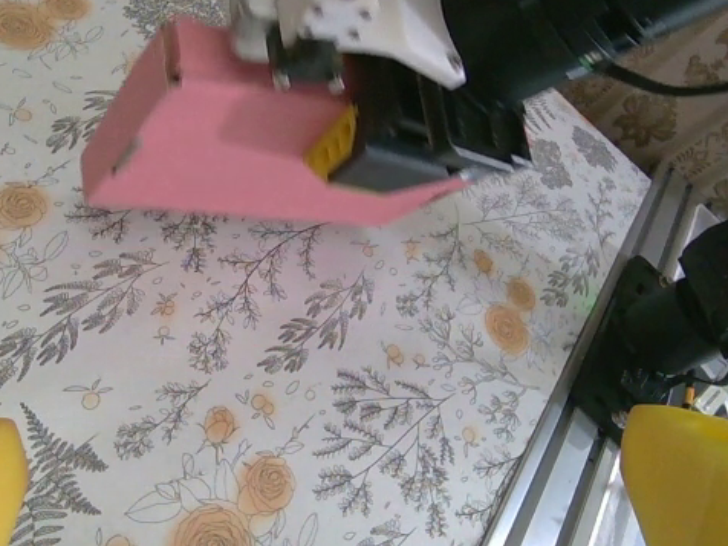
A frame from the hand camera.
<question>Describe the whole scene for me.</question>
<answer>A table is covered with a white cloth printed with grey leafy sprigs and orange flowers. Robot parts in black and white reach in from the top, next to a pink box-like object. A metal rail and more black equipment run along the right, and yellow gripper tips show at the lower edges.</answer>
<question>Quick check: fingertips to the paper box near column 219, row 136, along the approach axis, how far (cm)?</question>
<answer>17.4</answer>
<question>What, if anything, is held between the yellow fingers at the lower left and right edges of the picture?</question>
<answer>Nothing</answer>
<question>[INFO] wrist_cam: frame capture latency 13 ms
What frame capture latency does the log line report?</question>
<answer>13 ms</answer>
<question>how far is the paper box near column 219, row 136 off the gripper centerline, left or right (cm)?</question>
<answer>left by 4.0</answer>
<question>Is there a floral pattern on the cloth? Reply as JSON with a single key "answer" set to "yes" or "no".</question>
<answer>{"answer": "yes"}</answer>
